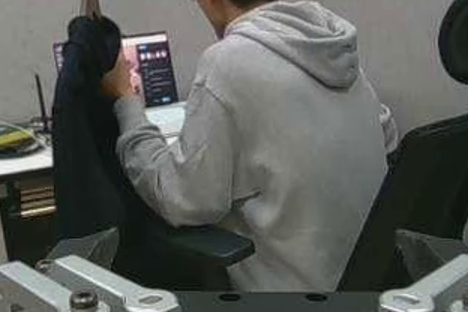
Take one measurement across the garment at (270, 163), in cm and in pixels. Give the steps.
Physical size ≈ 45.2 cm
Opposite edges: (179, 226), (373, 93)
Size in pixels = √((373 - 179)² + (226 - 93)²) = 235 px
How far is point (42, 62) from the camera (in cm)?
187.3
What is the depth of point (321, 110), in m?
1.04
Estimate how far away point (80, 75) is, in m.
0.95
